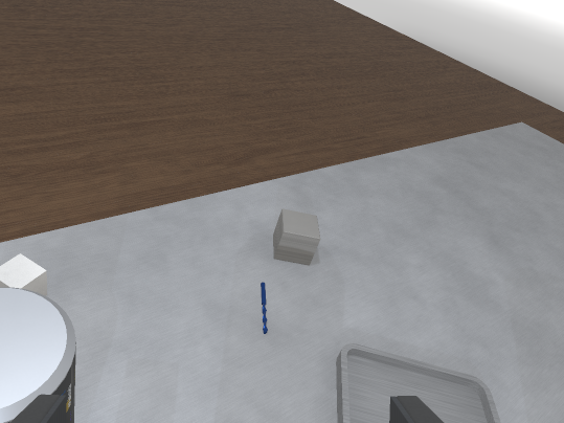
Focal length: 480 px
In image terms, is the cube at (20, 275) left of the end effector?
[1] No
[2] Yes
[2] Yes
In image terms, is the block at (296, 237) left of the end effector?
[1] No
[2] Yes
[1] No
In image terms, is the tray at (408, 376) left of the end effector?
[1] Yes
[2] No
[2] No
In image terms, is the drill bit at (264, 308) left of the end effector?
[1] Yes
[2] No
[2] No
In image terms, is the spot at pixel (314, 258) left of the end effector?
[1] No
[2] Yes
[1] No
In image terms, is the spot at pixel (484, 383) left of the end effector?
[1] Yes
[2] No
[2] No
